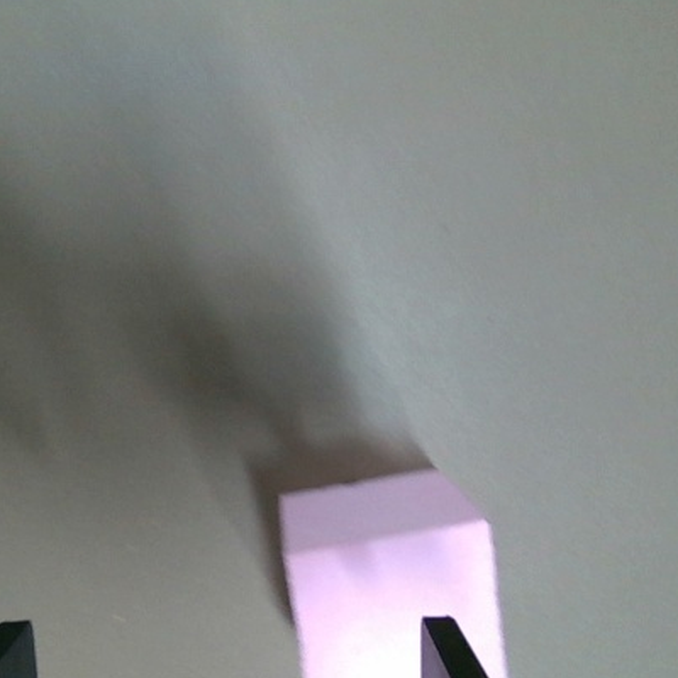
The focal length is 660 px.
* **L/R offset to the pink block at (383, 553):** 4.4 cm to the right
* **vertical aim offset for the pink block at (383, 553), gripper frame:** 0.7 cm up
